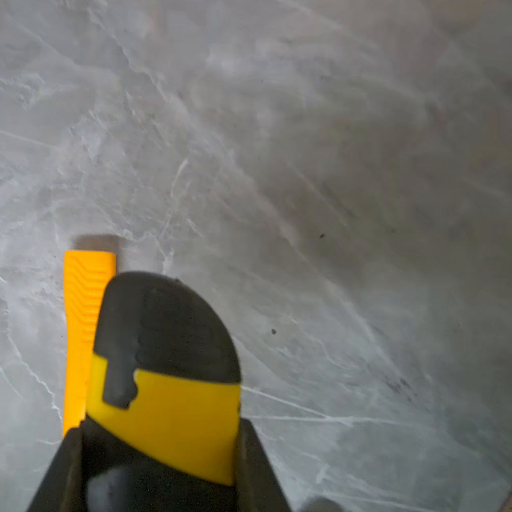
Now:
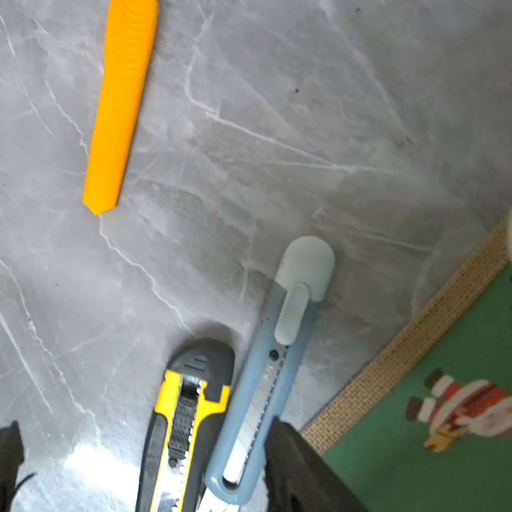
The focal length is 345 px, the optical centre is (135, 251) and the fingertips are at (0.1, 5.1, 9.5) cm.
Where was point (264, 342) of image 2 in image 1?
out of view
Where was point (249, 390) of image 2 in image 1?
out of view
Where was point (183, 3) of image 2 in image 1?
[140, 240]
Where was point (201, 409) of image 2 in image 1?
out of view
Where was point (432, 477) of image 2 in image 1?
out of view
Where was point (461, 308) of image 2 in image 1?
out of view
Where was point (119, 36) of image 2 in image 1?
[77, 296]
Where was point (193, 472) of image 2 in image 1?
out of view
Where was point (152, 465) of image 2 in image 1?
out of view
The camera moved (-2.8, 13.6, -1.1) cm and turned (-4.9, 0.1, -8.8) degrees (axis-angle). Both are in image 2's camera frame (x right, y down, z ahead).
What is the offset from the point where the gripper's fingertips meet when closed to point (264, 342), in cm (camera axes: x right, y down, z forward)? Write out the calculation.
In image 1: out of view, so can't triangulate
Depth ≈ 19.8 cm
Right of the camera ≈ 7.4 cm
Down from the camera ≈ 4.9 cm
From the fingertips = (right, down, depth) − fingertips = (7.4, 4.9, 19.8) − (0.1, 5.1, 9.5) = (7.3, -0.2, 10.3) cm
If I closed now, would that point be between the fingertips? no
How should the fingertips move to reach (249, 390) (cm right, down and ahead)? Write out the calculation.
In image 1: out of view, so can't triangulate
Depth ≈ 19.7 cm
Right of the camera ≈ 6.5 cm
Down from the camera ≈ 7.4 cm
From the fingertips = (right, down, depth) − fingertips = (6.5, 7.4, 19.7) − (0.1, 5.1, 9.5) = (6.4, 2.3, 10.2) cm
If I closed now, would that point be between the fingertips? no
